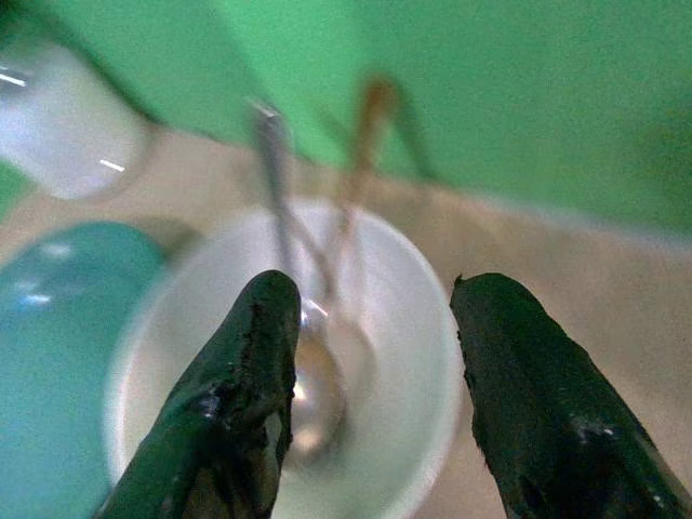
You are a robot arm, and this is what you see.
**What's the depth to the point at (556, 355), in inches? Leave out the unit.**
2.6

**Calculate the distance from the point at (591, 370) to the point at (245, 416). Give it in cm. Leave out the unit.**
5.1

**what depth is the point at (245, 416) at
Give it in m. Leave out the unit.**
0.062

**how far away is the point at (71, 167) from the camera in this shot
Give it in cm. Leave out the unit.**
37.6

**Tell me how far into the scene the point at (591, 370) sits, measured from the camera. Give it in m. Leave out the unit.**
0.065

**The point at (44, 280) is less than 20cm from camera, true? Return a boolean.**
false

